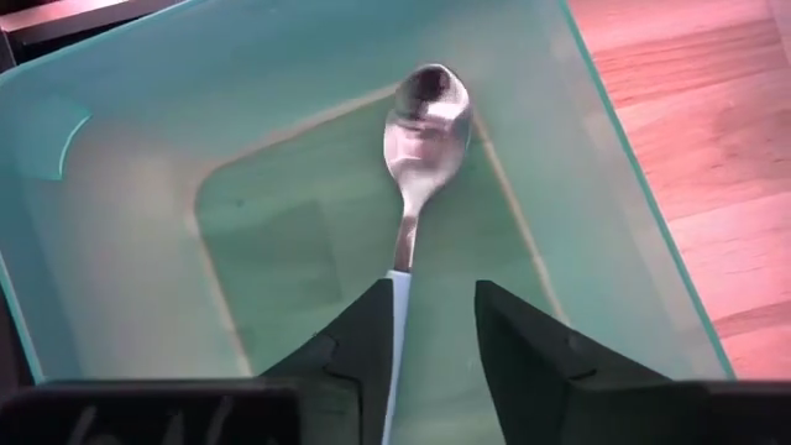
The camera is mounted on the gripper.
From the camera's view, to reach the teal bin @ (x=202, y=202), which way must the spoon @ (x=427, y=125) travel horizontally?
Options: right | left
left
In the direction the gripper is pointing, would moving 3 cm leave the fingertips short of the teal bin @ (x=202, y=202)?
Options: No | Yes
Yes
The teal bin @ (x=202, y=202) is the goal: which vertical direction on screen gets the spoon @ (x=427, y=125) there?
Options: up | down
down
